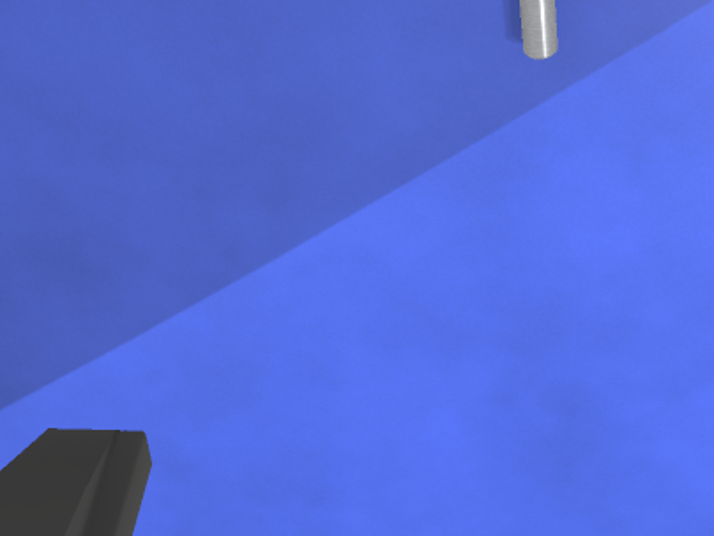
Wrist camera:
Query: For this image, determine the depth of point (554, 269). Round it.
Result: 15 inches.
Query: Does the camera see point (410, 243) from a shorter distance than point (446, 448)?
Result: Yes.
Query: What distance is point (690, 319) from the camera at? Round it.
Result: 15 inches.
Query: Could you tell me how far apart point (214, 179) and point (446, 448) really are? Round it.
Result: 5 inches.
Query: What's the distance from my viewpoint to point (52, 160)? Round it.
Result: 14 inches.
Query: So how far away from us is point (22, 135) in this picture? Round it.
Result: 14 inches.
